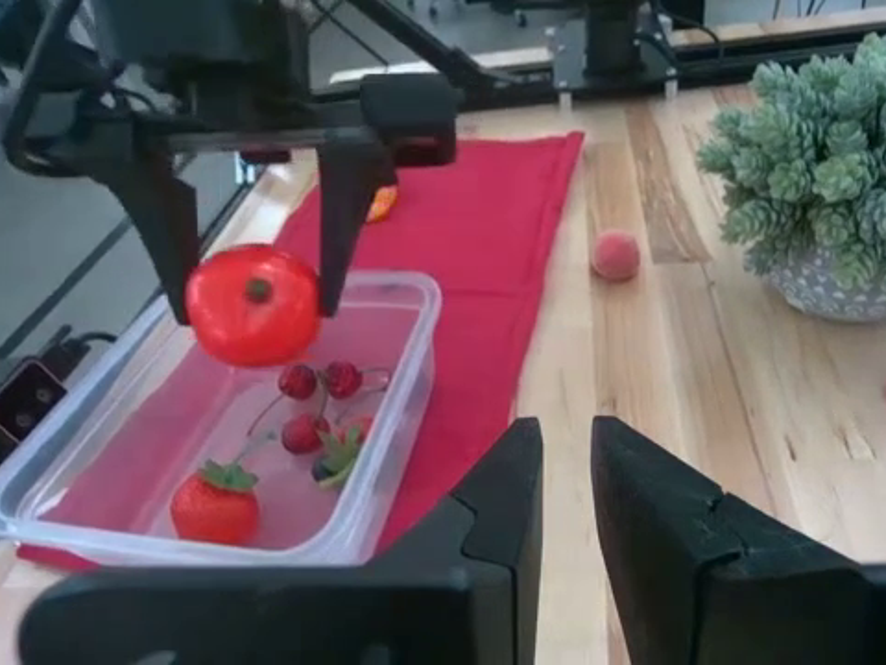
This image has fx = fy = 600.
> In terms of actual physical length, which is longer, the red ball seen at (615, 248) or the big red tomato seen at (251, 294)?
big red tomato
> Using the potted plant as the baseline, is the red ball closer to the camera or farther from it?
farther
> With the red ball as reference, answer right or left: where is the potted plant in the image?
right
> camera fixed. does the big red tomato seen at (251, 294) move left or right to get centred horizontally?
right
